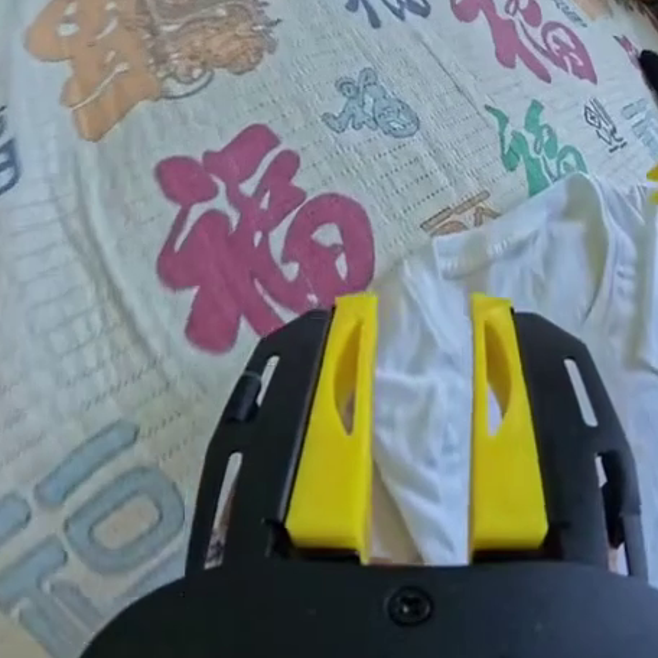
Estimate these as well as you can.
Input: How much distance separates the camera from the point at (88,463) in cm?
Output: 19.8
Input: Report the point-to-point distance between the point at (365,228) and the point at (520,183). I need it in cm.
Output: 15.2
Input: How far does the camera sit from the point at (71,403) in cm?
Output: 20.2
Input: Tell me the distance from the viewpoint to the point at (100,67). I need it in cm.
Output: 24.3
